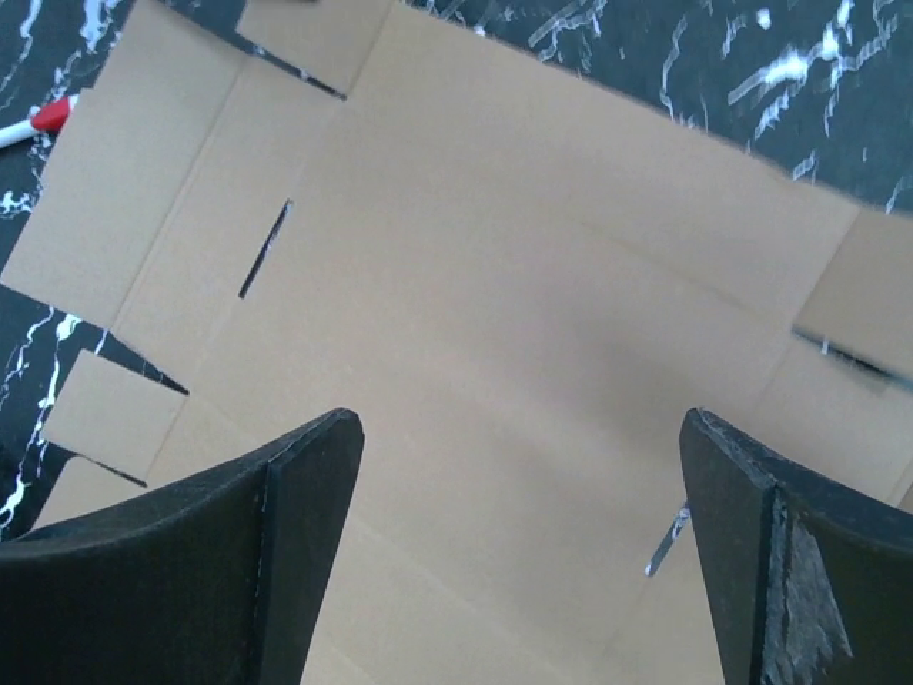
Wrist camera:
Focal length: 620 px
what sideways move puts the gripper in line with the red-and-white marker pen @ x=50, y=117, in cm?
left by 29.4cm
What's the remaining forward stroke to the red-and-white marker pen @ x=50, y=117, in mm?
270mm
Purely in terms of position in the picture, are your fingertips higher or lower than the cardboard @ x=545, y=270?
lower
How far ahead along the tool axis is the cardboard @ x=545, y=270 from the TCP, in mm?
132mm
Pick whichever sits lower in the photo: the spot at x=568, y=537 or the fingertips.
the spot at x=568, y=537
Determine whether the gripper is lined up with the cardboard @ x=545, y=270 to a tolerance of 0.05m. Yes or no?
no
